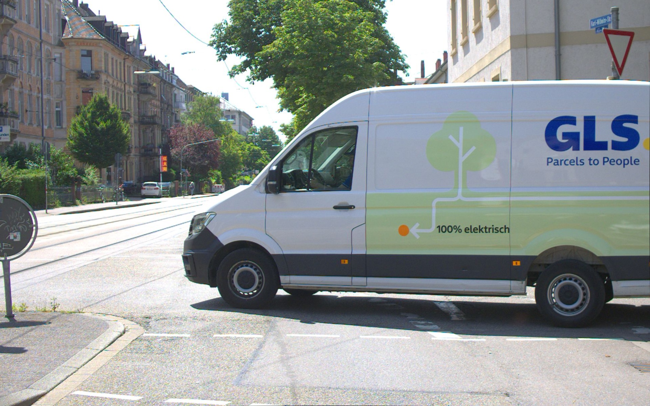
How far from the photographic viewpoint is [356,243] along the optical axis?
12.7 m

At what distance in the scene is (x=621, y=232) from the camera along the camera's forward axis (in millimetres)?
11663

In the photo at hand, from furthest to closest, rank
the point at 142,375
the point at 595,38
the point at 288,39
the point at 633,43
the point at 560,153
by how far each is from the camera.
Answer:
the point at 288,39 > the point at 595,38 > the point at 633,43 > the point at 560,153 > the point at 142,375

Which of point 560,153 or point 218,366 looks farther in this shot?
point 560,153

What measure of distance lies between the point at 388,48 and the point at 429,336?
51.7 metres

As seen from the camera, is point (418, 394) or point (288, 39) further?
point (288, 39)

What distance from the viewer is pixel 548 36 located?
2301 centimetres

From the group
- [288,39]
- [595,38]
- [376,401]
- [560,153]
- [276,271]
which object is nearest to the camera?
[376,401]

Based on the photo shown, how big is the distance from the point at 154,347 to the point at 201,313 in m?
2.35

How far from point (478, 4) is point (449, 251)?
19.8m

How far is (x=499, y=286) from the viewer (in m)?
12.2

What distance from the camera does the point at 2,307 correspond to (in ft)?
44.6

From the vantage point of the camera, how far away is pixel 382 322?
1237 centimetres

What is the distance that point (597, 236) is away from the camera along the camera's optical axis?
1176cm

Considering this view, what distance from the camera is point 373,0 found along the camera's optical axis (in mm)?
63293

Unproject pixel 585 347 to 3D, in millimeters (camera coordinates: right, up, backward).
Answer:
(2425, -1367, -10693)

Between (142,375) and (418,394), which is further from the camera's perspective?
(142,375)

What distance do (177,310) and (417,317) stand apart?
2753mm

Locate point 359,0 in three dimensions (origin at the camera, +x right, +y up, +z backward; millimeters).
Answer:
(1976, 10692, -62956)

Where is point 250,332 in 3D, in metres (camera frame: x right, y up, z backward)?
(-0.72, -1.31, -11.49)

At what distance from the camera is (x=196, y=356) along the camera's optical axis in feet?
33.4

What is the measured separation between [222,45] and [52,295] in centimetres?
4699

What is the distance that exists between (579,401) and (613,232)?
3.76 m
